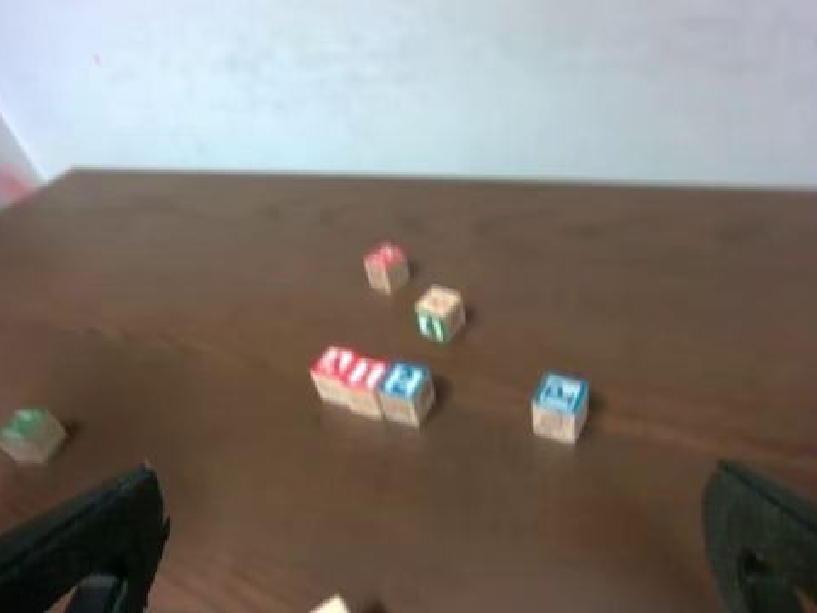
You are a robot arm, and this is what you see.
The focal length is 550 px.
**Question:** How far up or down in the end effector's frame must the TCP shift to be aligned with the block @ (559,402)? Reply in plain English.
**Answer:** It's 13.6 cm down.

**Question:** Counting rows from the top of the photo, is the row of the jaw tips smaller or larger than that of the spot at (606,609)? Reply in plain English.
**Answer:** The row number is smaller for the jaw tips.

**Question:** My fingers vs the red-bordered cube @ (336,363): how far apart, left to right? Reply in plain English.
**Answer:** 6.9 cm left, approximately.

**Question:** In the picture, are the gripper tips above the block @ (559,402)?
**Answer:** No.

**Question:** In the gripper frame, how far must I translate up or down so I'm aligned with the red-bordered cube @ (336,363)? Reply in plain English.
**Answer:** Shift 14.6 cm down.

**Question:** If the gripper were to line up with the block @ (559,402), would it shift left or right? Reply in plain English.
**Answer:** Right.

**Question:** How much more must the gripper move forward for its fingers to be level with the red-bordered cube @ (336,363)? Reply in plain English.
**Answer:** I'd say 29.5 cm.

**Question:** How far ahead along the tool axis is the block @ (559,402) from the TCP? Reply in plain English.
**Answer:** Roughly 22.9 cm ahead of the tips.

